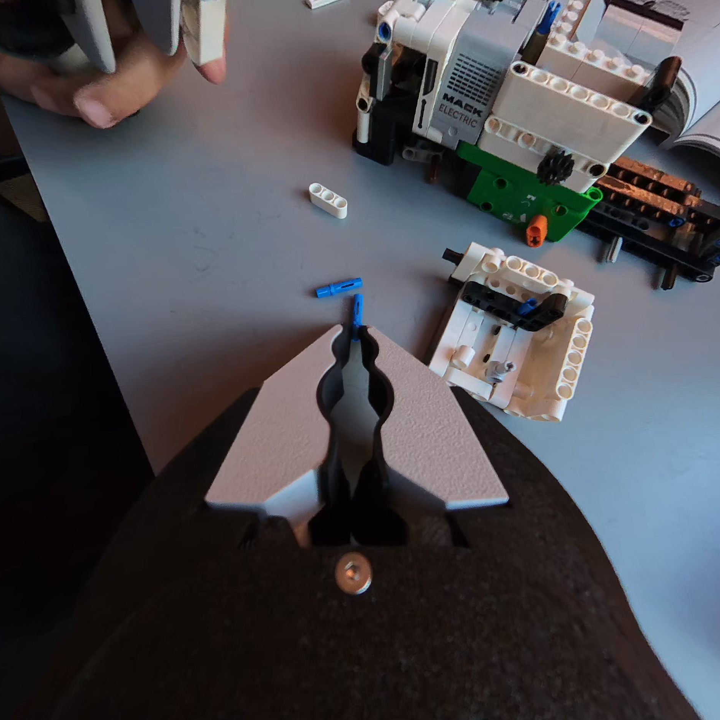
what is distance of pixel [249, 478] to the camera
68 mm.
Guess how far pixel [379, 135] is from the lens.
168 mm.
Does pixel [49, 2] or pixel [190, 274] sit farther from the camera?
Pixel [190, 274].
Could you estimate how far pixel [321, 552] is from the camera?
52 mm.
